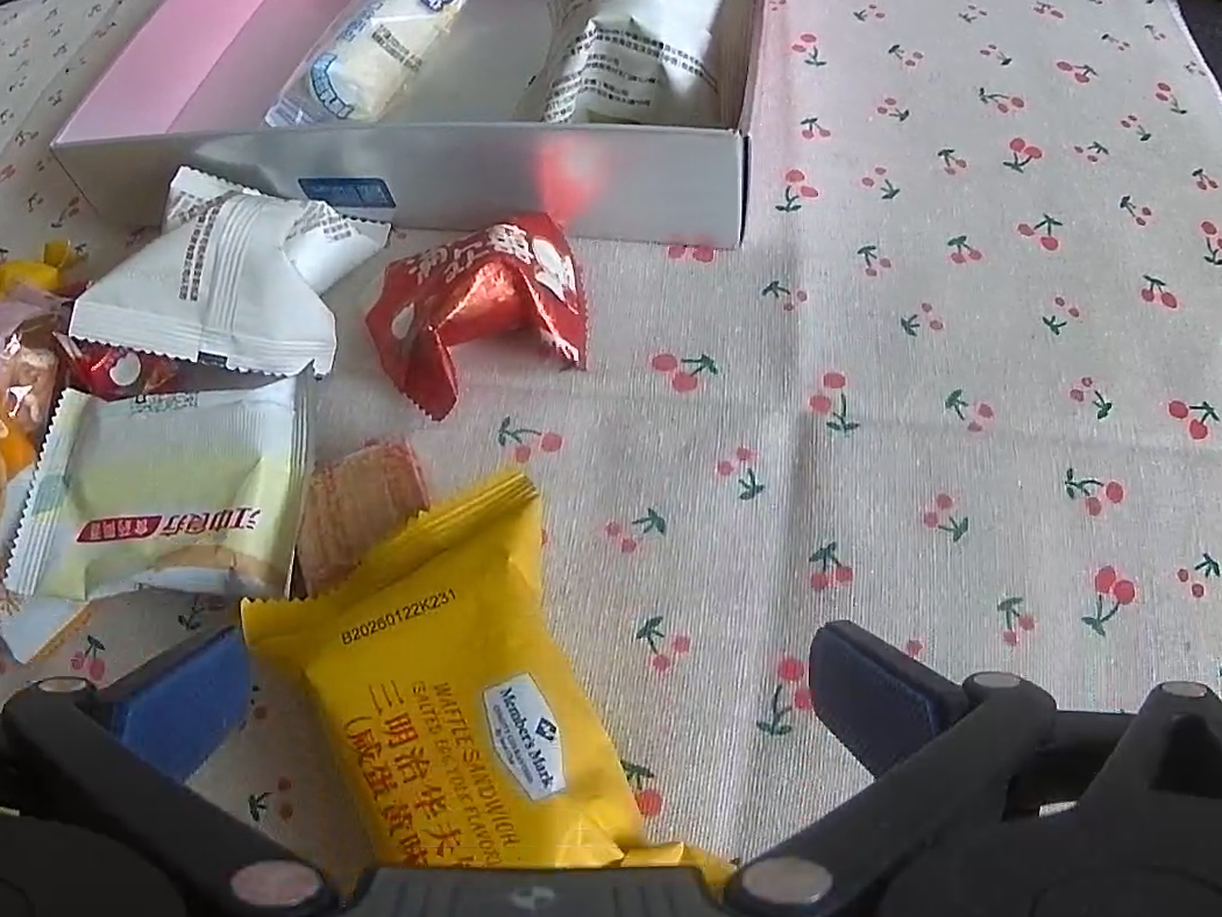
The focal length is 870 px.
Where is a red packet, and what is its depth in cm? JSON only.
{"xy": [483, 307], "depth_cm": 22.4}
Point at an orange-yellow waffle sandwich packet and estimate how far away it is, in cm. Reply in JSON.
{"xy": [466, 686], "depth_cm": 15.7}
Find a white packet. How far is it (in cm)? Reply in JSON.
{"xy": [636, 57], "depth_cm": 24.1}
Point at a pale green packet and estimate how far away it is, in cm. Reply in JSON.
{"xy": [163, 499], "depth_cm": 20.8}
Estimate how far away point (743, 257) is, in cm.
25.0
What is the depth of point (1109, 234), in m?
0.229
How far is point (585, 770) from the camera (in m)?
0.154
